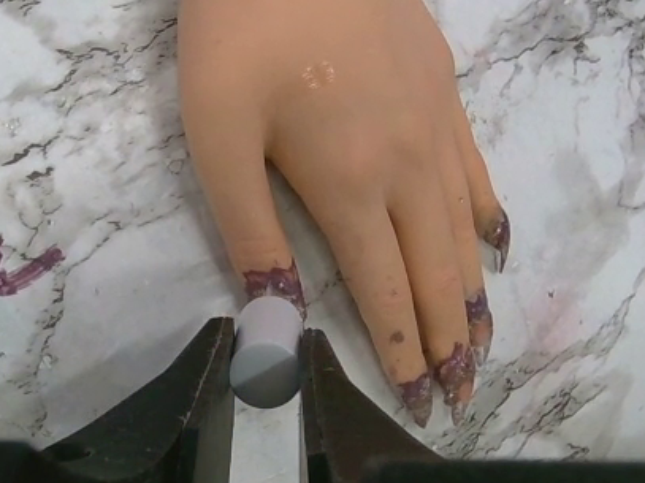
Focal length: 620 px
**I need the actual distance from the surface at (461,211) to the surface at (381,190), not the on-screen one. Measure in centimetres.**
3.6 cm or so.

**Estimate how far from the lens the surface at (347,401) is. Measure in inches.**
3.8 in, roughly.

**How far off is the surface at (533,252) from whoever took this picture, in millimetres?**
The surface at (533,252) sits about 245 mm away.

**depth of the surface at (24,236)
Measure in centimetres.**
Roughly 16.2 cm.

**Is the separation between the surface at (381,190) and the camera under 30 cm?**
Yes

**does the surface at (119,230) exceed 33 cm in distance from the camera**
No

